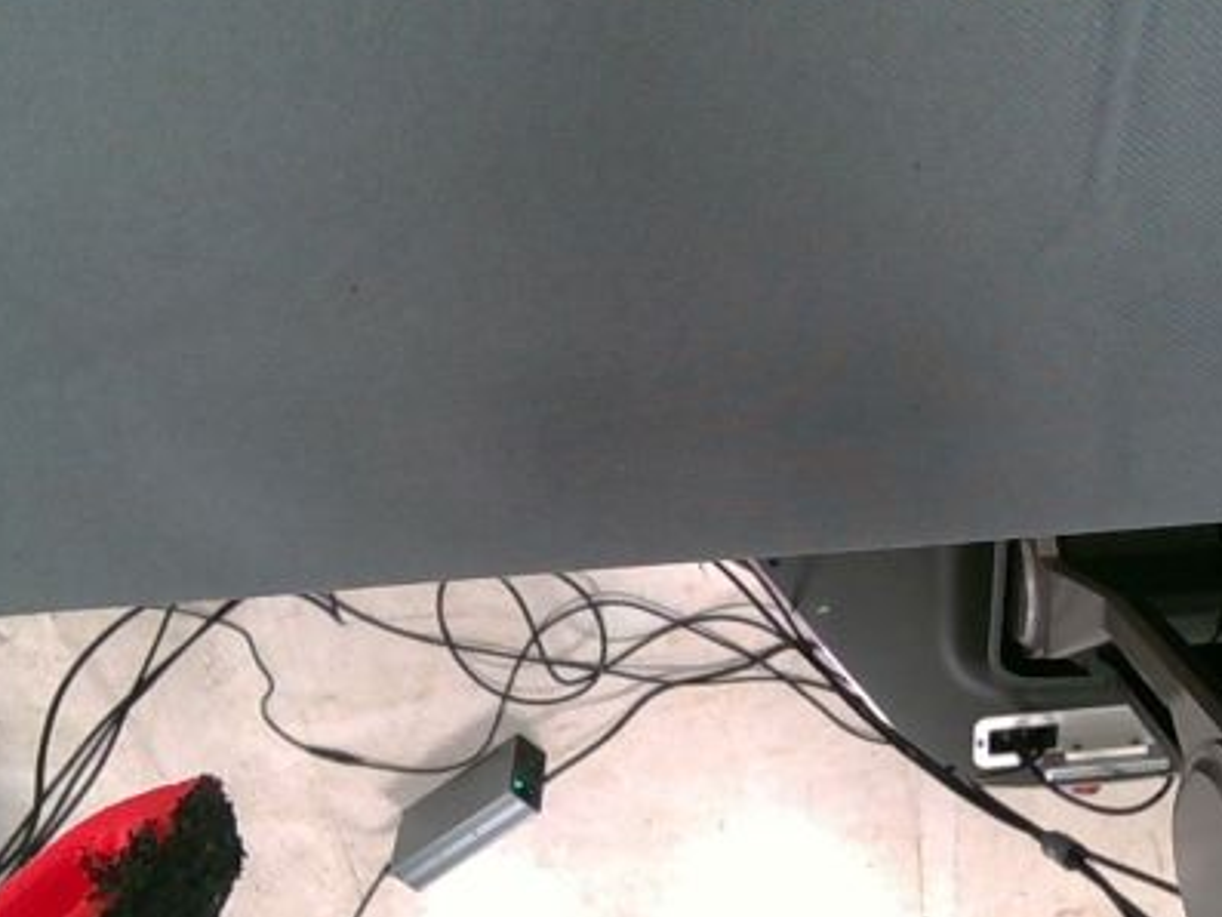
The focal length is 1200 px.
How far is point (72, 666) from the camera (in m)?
1.280
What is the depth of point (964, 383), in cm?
21.7
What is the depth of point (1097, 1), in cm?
18.2
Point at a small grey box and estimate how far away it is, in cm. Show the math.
Position in the image: (484, 801)
Edge pixels: (391, 863), (542, 763)
Apparent span = √((542 - 391)² + (863 - 763)²) = 181 px
True span ≈ 22.5 cm
Distance = focal length · true span / apparent span = 1200 · 22.5 / 181 = 149.2 cm
